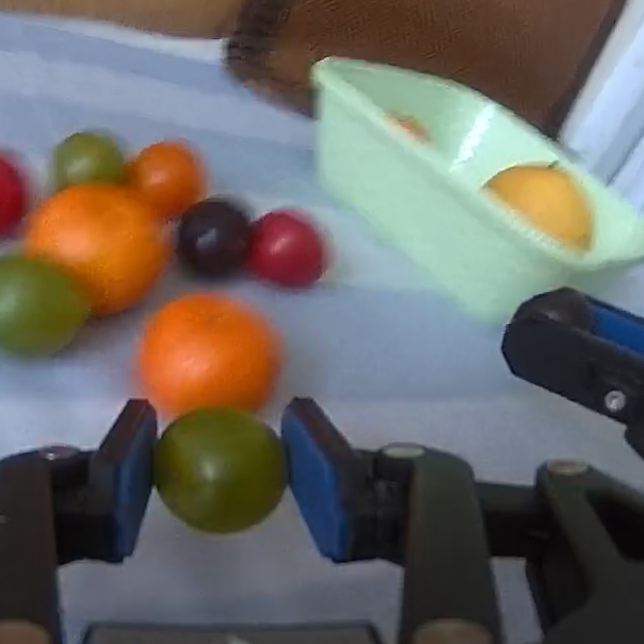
If the two objects were actually the same size, which would look bigger in the image, the red fruit @ column 287, row 248 or the green tomato @ column 220, row 461?
The green tomato.
After swapping the green tomato @ column 220, row 461 with the large orange @ column 102, row 235, is the green tomato @ column 220, row 461 on the left or right side of the large orange @ column 102, row 235, as seen by the camera?
Left.
To guard the green tomato @ column 220, row 461 against a sideways collision with the large orange @ column 102, row 235, on which side of the green tomato @ column 220, row 461 should a bumper go, right or left?
Left.
If the picture loses rows of pixels from its top, does the green tomato @ column 220, row 461 outlast the large orange @ column 102, row 235?
Yes.
To get the green tomato @ column 220, row 461 sharp after focusing on the large orange @ column 102, row 235, would the focus have to move closer in?
Yes.
